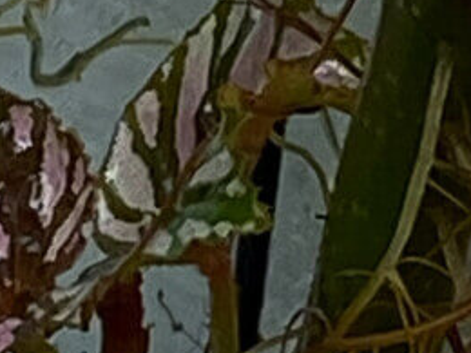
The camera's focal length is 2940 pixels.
**Point (296,230) is it farther from camera than point (417,42)?**
yes

**Now find how far point (38,136) is from the large variegated leaf at (220,120). In centimeters, please. Tell me briefly.**
Around 2.2 cm, point to point.

**How far away does the large variegated leaf at (220,120) sit from the point where this was shot? In centimeters, please. Tell me briefly.**
Maybe 34.9 cm.

